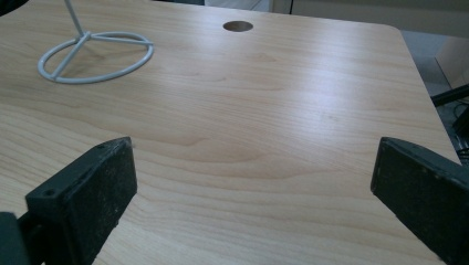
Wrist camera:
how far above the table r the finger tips 6.4 centimeters
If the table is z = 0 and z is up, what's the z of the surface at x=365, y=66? 0.0 centimeters
